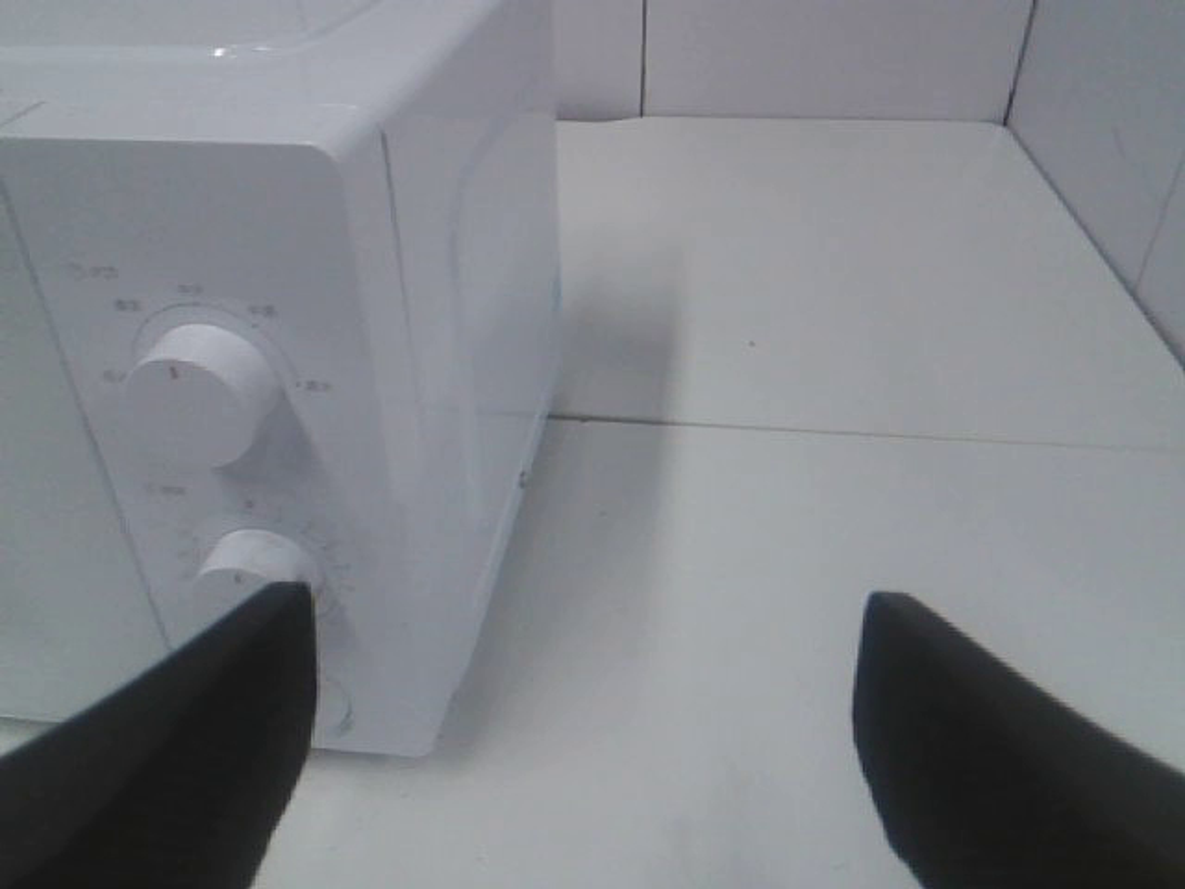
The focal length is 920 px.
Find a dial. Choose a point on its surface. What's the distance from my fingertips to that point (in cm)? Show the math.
Where the fingertips would meet: pixel (632, 721), depth ≈ 11.6 cm
Dial: pixel (204, 389), depth ≈ 24.9 cm
Ahead = object depth - fingertip depth = 24.9 - 11.6 = 13.3 cm
Right of the fingertips ≈ -10.9 cm
Down from the fingertips ≈ -4.4 cm
Straight-line distance = √(ahead² + right² + down²) = √(13.3² + (-10.9)² + (-4.4)²) = 17.7 cm
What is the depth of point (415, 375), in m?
0.297
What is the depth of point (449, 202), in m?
0.324
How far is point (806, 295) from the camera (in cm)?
66.9
